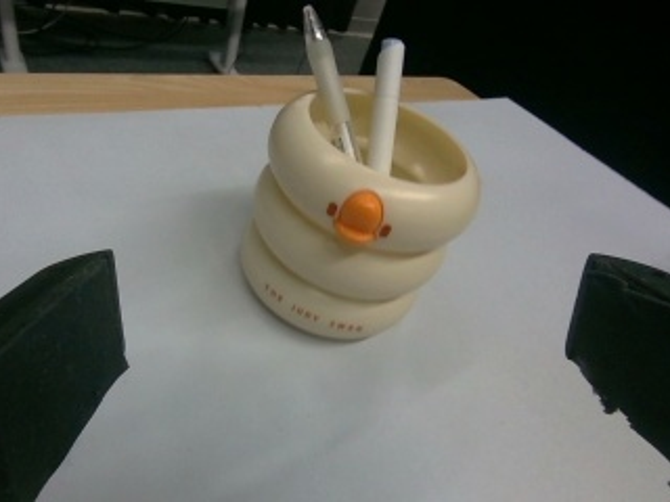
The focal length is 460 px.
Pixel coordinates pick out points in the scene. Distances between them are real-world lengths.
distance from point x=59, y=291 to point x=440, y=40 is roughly 1460 mm
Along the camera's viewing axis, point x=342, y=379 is 225 mm out.
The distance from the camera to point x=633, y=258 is 422 mm.
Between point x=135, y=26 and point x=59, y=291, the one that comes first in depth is point x=59, y=291.
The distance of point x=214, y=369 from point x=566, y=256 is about 308 mm.
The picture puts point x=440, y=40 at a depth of 1344 mm.
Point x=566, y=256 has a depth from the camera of 386 mm.
